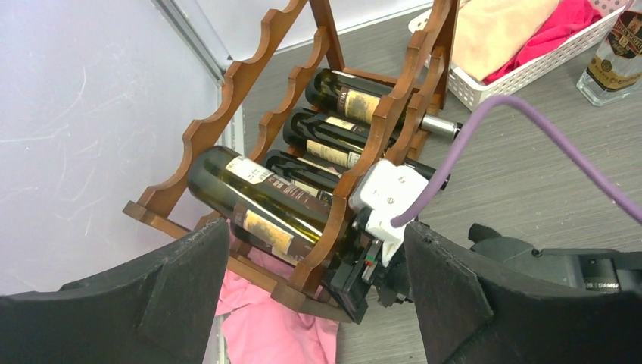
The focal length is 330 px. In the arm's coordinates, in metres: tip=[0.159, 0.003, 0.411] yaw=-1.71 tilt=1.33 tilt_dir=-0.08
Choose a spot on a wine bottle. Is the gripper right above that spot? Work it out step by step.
Wine bottle: pixel (263, 204)
Spot straight below the gripper: (359, 276)
Error right in the picture ~ -0.100 m
Error up in the picture ~ 0.083 m
Picture right, in the arm's axes = (cos(yaw), sin(yaw)) = (cos(-1.71), sin(-1.71)) = (-0.139, -0.990)
Picture up, in the arm's axes = (-sin(yaw), cos(yaw)) = (0.990, -0.139)
Move = error right * picture right + error up * picture up = -0.100 * (-0.139, -0.990) + 0.083 * (0.990, -0.139) = (0.096, 0.087) m
Target = tip + move = (0.159, 0.003) + (0.096, 0.087) = (0.255, 0.090) m
Length of the move = sqrt(0.096**2 + 0.087**2) = 0.130 m
Lined up (within 0.02 m)? 0.130 >= 0.02, so no
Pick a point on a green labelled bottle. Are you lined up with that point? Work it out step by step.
Green labelled bottle: pixel (308, 176)
Spot straight below the gripper: (359, 276)
Error right in the picture ~ -0.098 m
Error up in the picture ~ 0.193 m
Picture right, in the arm's axes = (cos(yaw), sin(yaw)) = (cos(-1.71), sin(-1.71)) = (-0.139, -0.990)
Picture up, in the arm's axes = (-sin(yaw), cos(yaw)) = (0.990, -0.139)
Move = error right * picture right + error up * picture up = -0.098 * (-0.139, -0.990) + 0.193 * (0.990, -0.139) = (0.205, 0.070) m
Target = tip + move = (0.159, 0.003) + (0.205, 0.070) = (0.364, 0.073) m
Length of the move = sqrt(0.205**2 + 0.070**2) = 0.217 m
Lined up (within 0.02 m)? 0.217 >= 0.02, so no
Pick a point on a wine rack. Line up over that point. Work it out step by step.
Wine rack: pixel (293, 291)
Spot straight below the gripper: (359, 276)
Error right in the picture ~ -0.058 m
Error up in the picture ~ -0.010 m
Picture right, in the arm's axes = (cos(yaw), sin(yaw)) = (cos(-1.71), sin(-1.71)) = (-0.139, -0.990)
Picture up, in the arm's axes = (-sin(yaw), cos(yaw)) = (0.990, -0.139)
Move = error right * picture right + error up * picture up = -0.058 * (-0.139, -0.990) + (-0.010) * (0.990, -0.139) = (-0.002, 0.059) m
Target = tip + move = (0.159, 0.003) + (-0.002, 0.059) = (0.157, 0.062) m
Length of the move = sqrt((-0.002)**2 + 0.059**2) = 0.059 m
Lined up already (within 0.02 m)? 0.059 >= 0.02, so no
